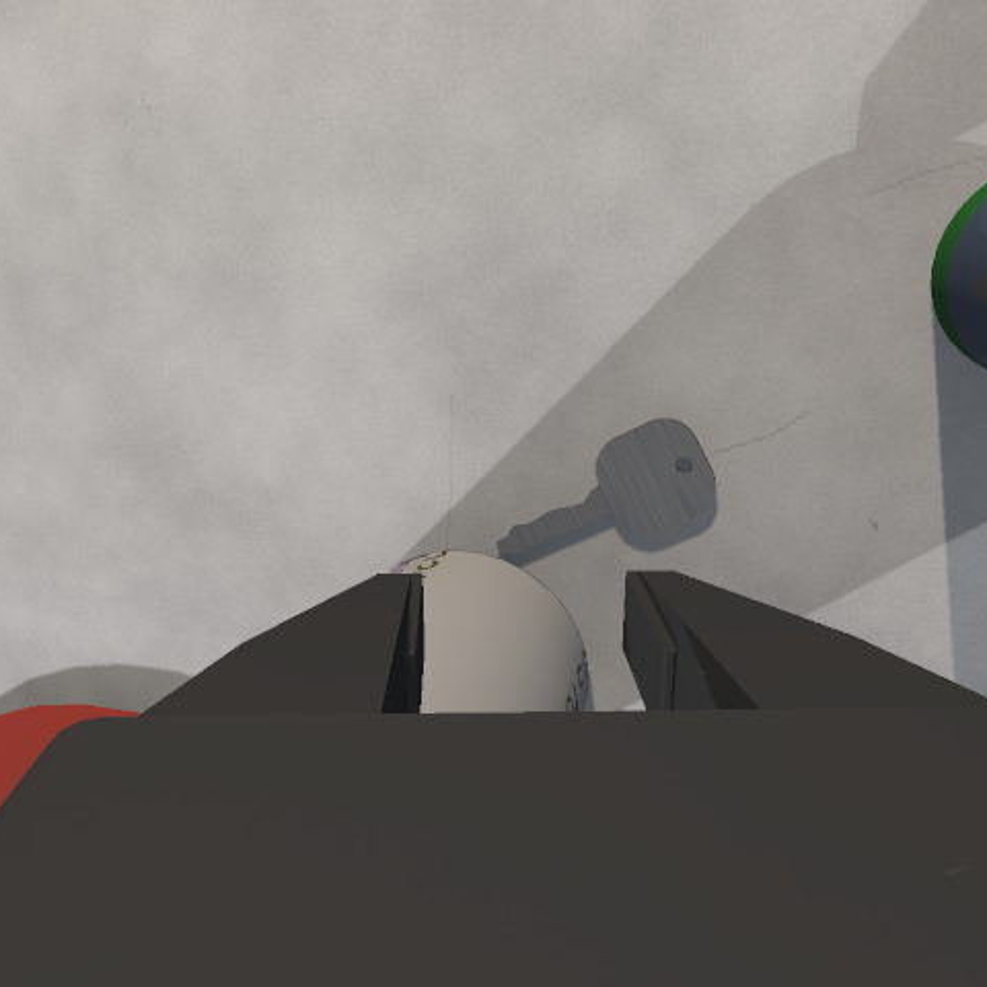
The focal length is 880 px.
1. Compute the lateral displacement of the key located at (634, 486) from the center of the fingertips. [inches]
right 1.3
2. Give the straight-line distance between the spot at (574, 410) and the tool tip. [inches] Leave out the unit.
3.4
3. how far to strafe and how far to raise or lower to aim at the spot at (79, 227)
[inches]
left 4.5 / up 2.2
4. Compute the depth of the key located at (634, 486) in camera coordinates. [inches] Leave out the unit.
8.3
5. How far is it, along the gripper's heading, from the fingertips to the spot at (79, 227) in inches? Leave out the unit.
4.9
